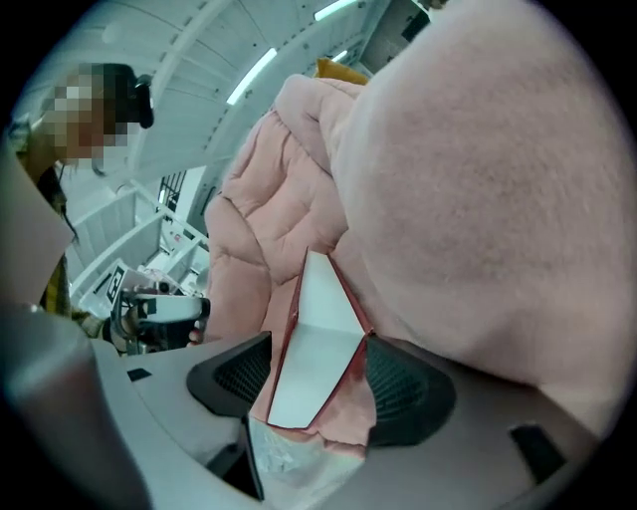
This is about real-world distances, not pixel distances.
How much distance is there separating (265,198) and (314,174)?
0.208m

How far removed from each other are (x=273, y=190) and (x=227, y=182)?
218mm

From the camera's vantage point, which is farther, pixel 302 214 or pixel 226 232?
pixel 226 232

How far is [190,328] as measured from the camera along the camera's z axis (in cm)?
14.7

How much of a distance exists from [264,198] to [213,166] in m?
4.531

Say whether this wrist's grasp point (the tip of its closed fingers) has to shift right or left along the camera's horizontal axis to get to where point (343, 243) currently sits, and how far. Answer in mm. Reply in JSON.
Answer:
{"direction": "right", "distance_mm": 62}

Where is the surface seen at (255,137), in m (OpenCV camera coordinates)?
(-0.209, -0.397, 0.393)

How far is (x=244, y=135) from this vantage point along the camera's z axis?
346.3 cm

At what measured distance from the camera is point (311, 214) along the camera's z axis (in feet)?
1.347

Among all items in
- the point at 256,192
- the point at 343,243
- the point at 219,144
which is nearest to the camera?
the point at 343,243

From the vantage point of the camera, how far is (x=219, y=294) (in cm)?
38.0

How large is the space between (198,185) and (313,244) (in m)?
4.695

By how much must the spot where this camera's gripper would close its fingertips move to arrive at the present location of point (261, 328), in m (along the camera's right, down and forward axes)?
(-0.148, 0.133, 0.260)

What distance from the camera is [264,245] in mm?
504

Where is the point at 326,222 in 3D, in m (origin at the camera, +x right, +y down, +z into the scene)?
(0.020, -0.092, 0.374)

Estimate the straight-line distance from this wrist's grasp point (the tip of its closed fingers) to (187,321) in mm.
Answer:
146

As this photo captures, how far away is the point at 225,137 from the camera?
281.3 centimetres

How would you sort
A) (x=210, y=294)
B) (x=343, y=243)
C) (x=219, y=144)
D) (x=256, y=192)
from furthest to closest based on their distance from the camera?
(x=219, y=144) > (x=256, y=192) > (x=210, y=294) > (x=343, y=243)

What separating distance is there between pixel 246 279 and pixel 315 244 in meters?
0.245

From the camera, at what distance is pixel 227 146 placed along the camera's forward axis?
3230 mm

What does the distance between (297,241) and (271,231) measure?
114 millimetres

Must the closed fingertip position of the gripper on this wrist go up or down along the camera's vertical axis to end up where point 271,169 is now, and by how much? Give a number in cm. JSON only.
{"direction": "up", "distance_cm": 33.6}

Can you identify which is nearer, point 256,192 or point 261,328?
point 261,328

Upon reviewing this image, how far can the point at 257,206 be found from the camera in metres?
0.504

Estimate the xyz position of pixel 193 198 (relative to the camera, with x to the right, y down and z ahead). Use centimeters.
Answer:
(-355.8, -170.6, 336.2)

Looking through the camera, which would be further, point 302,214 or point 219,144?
point 219,144

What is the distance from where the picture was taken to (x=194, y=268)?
1.371 metres
